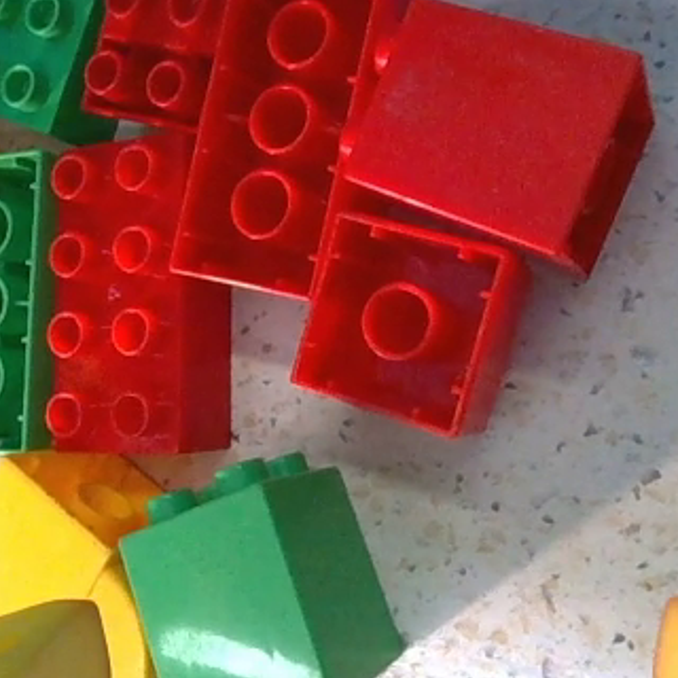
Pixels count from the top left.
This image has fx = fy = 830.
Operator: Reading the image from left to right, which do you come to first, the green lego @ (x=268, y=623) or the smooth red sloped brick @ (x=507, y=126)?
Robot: the green lego
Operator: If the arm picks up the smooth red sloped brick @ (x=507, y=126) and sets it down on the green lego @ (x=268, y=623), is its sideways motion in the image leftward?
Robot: yes
